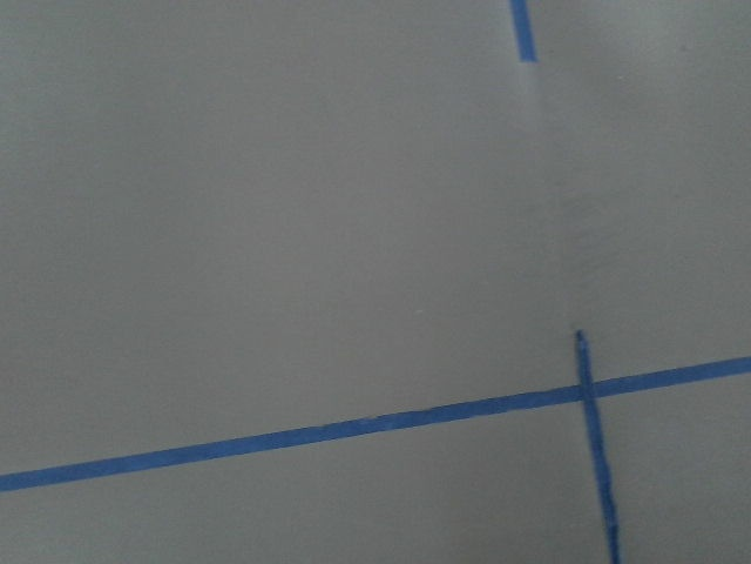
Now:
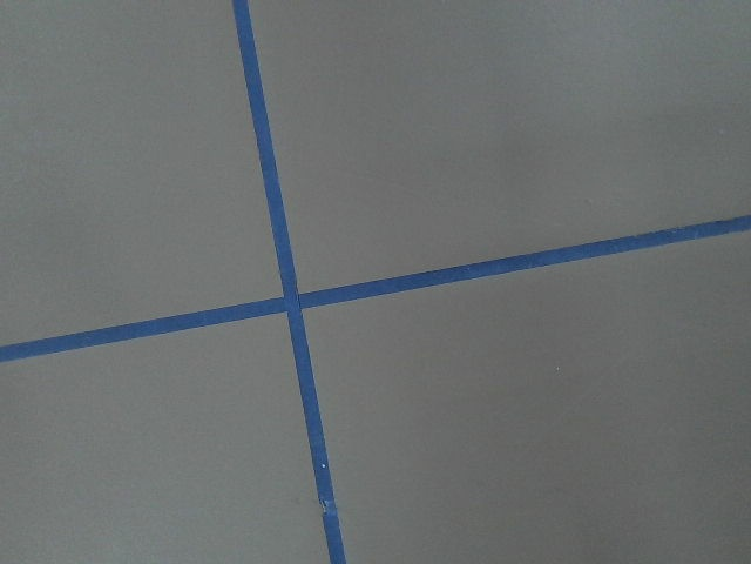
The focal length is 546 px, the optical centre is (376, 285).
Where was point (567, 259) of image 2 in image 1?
[158, 470]
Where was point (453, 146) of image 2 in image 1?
[28, 337]
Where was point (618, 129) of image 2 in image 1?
[225, 322]
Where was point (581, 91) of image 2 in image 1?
[181, 276]
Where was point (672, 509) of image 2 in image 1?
out of view
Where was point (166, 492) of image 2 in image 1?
out of view
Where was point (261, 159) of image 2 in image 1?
out of view
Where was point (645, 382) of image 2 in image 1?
out of view
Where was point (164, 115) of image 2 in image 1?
out of view
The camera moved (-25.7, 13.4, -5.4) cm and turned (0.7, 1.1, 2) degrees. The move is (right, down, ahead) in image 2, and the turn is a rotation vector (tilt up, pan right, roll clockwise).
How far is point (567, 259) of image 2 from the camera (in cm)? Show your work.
Match in image 1: (158, 470)
Lens distortion: small
With the camera's turn undone = (158, 470) rotated by (-0.7, -1.1, -2) degrees = (152, 487)
Shift in x = 152 - 567 = -415 px
Pixels from centre = 152 - 376 = -224 px
Depth = (focal length · move right - pixels from centre · move ahead) / shift = (546 · (-25.7) - (-224) · (-5.4)) / (-415) = (-14032.2 - 1209.6) / (-415) = -15241.8 / (-415) = 36.7 cm
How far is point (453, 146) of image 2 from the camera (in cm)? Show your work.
Match in image 1: (28, 337)
Lens distortion: small
With the camera's turn undone = (28, 337) rotated by (-0.7, -1.1, -2) degrees = (15, 357)
Shift in x = 15 - 453 = -438 px
Pixels from centre = 15 - 376 = -361 px
Depth = (focal length · move right - pixels from centre · move ahead) / shift = (546 · (-25.7) - (-361) · (-5.4)) / (-438) = (-14032.2 - 1949.4) / (-438) = -15981.6 / (-438) = 36.5 cm
